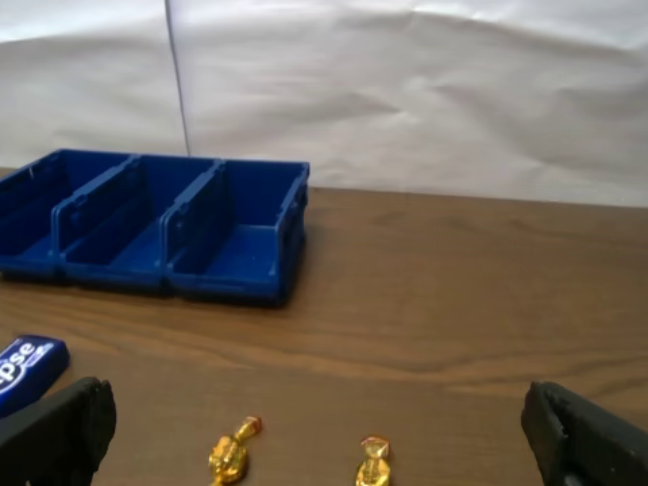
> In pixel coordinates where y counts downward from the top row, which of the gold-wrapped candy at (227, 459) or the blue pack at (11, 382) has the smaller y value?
the blue pack
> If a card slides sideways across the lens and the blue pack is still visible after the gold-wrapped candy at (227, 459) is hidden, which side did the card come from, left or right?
right
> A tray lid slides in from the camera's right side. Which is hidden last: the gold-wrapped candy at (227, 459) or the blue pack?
the blue pack
